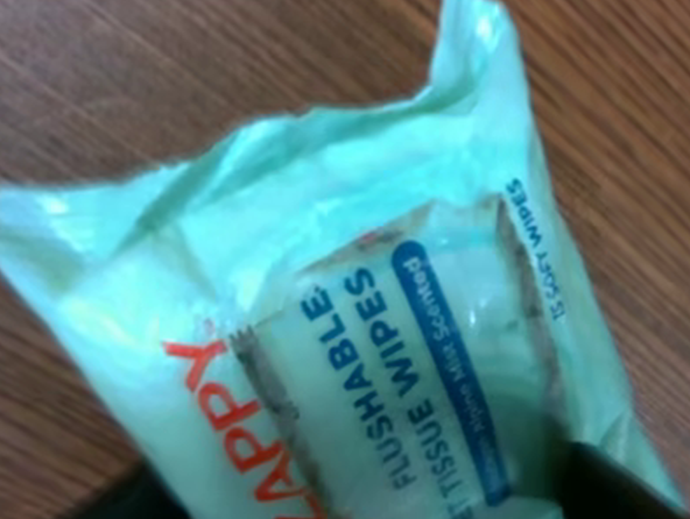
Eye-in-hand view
**Question:** To line the hand up with the large green package, how far left or right, and how far up or down? (Unit: cm) A rough figure will do. Return JSON. Use signs: + is left and down.
**Answer:** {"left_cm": 1, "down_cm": -4}

**Question:** Depth reading at the large green package? (Unit: cm) A rough figure will do. Return JSON.
**Answer:** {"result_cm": 8}

